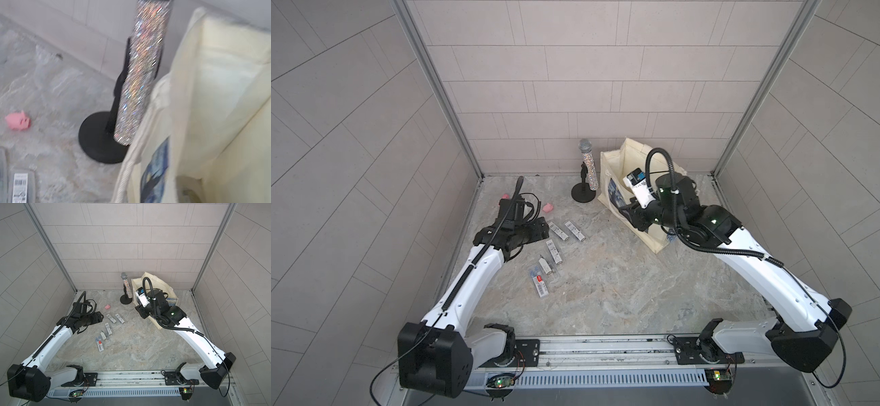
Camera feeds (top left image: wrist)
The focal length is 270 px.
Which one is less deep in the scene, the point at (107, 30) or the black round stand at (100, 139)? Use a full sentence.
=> In this photo, of the point at (107, 30) and the black round stand at (100, 139), the one closer to the camera is the black round stand at (100, 139).
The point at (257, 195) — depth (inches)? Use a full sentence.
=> Relative to the camera, the point at (257, 195) sits at a depth of 15.1 inches.
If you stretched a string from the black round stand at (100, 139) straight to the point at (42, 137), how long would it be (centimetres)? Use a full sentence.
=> The direct distance between the black round stand at (100, 139) and the point at (42, 137) works out to 11.9 centimetres.
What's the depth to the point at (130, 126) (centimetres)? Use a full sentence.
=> From the viewpoint of this photo, the point at (130, 126) is 41.2 centimetres away.
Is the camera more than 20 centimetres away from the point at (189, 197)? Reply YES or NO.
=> YES
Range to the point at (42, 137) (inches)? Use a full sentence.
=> The camera sees the point at (42, 137) at a depth of 20.5 inches.
